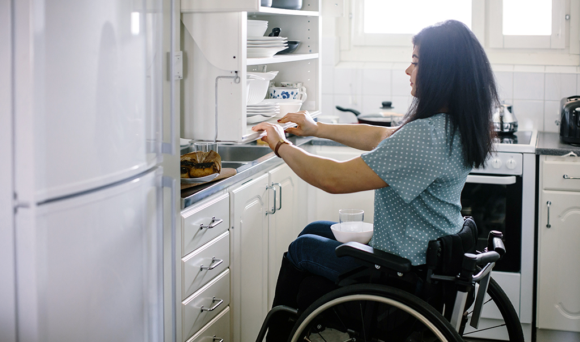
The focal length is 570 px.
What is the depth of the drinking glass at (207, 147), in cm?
197.3
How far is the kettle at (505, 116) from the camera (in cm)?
285.9
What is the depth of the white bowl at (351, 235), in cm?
176.4
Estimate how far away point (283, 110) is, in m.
2.25
